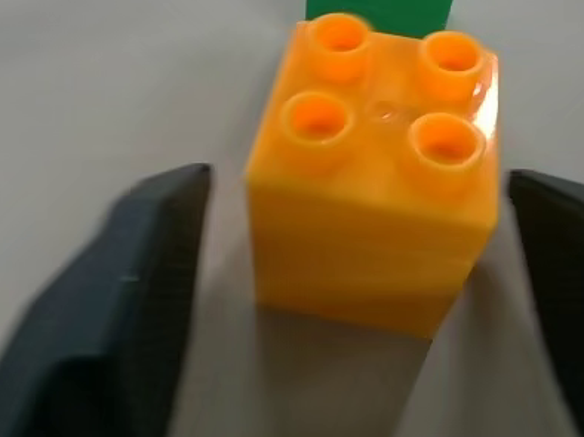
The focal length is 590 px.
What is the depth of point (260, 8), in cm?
15.0
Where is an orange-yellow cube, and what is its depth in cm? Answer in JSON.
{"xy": [374, 162], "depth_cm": 8.0}
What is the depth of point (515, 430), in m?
0.08
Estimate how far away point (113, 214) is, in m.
0.08
